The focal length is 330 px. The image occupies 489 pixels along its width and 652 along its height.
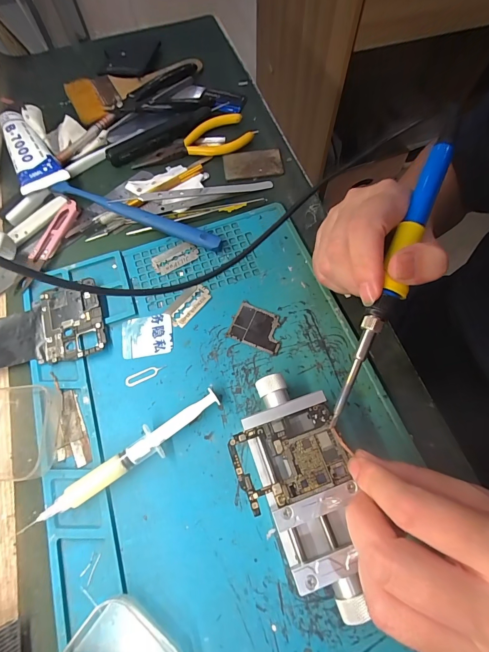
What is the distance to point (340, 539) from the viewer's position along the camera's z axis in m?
0.203

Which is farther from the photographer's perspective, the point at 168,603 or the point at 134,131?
the point at 134,131

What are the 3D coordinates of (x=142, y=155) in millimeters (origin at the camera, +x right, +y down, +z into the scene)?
(-109, -181, 348)

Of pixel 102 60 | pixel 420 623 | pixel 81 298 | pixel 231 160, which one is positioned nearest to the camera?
pixel 420 623

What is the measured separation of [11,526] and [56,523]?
1.43 inches

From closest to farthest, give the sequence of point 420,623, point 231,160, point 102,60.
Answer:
point 420,623 < point 231,160 < point 102,60

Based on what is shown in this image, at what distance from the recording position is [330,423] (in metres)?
0.206

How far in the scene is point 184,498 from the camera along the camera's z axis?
21.9 cm

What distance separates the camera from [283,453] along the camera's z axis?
20.1cm

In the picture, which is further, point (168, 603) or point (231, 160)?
point (231, 160)

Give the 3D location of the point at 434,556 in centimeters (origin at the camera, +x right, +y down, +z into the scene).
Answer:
(8.0, 9.7, 13.8)

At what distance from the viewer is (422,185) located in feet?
0.673

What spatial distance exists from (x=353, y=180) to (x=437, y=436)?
3.329ft

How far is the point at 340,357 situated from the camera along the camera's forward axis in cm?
25.4

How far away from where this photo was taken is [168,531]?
21.2 cm

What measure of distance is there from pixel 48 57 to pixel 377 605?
651 millimetres

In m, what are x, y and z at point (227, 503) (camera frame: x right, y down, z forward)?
(-0.011, 0.118, 0.217)

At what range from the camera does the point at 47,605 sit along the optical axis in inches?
7.79

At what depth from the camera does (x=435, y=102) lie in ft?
3.650

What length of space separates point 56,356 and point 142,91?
32.0cm

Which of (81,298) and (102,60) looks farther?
(102,60)

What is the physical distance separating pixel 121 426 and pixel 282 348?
0.133 m

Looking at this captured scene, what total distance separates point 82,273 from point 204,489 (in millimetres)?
208
